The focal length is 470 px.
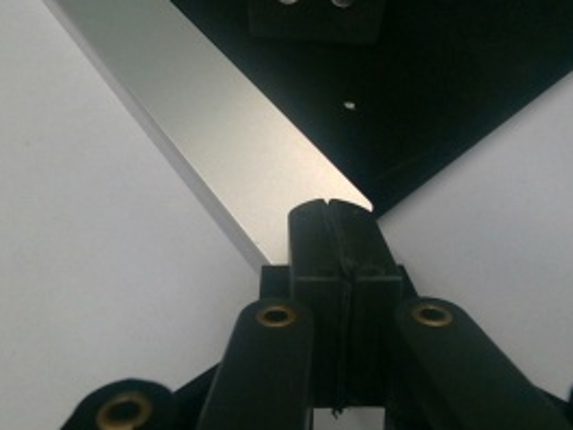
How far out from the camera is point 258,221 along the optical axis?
11.9 centimetres

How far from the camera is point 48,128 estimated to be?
5.41 inches

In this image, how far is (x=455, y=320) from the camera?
0.224ft

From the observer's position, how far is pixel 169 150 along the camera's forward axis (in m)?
0.131

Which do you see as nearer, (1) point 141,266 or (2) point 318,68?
(1) point 141,266

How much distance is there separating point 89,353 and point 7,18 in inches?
4.86

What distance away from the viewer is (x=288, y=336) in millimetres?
66

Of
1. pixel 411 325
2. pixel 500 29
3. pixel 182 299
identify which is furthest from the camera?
pixel 500 29

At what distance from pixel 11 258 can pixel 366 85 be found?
0.107 m

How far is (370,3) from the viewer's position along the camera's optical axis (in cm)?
12.4

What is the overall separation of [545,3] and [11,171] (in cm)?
17.0

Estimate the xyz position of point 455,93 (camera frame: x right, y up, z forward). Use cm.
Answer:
(4.9, 3.5, 13.6)

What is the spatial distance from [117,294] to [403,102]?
0.093m

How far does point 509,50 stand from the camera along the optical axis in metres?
0.141

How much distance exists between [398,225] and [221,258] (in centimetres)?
4.5

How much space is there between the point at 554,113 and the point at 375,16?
5.9 centimetres

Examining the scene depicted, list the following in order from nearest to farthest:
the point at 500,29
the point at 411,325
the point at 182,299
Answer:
the point at 411,325, the point at 182,299, the point at 500,29

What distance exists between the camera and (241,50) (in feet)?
0.478

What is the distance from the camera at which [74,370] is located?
0.106m

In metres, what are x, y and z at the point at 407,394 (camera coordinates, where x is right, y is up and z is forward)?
(0.017, -0.025, 0.067)

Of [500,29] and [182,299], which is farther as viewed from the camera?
[500,29]

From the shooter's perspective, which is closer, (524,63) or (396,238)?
(396,238)

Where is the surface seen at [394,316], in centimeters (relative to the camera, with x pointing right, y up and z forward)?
(1.6, -1.5, 7.0)
